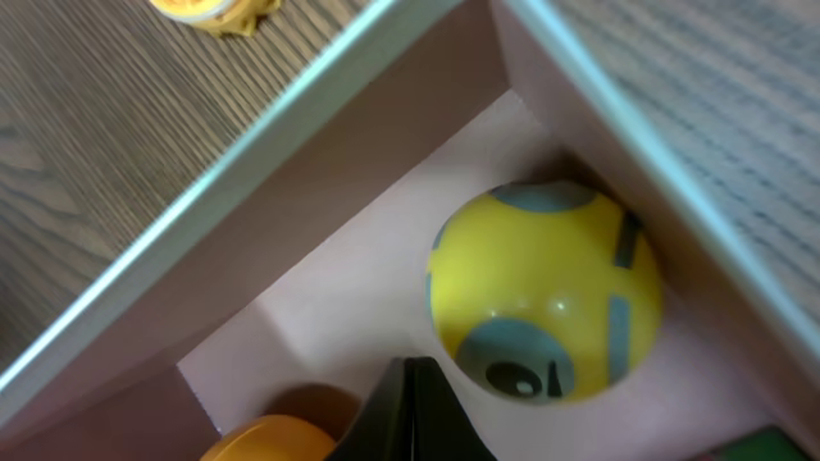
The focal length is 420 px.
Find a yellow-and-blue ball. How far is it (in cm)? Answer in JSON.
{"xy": [545, 277], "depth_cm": 8.6}
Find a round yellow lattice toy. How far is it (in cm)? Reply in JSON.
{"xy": [228, 19], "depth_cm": 14.9}
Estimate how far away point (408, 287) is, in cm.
15.4
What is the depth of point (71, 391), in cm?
11.9
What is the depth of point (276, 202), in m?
0.091
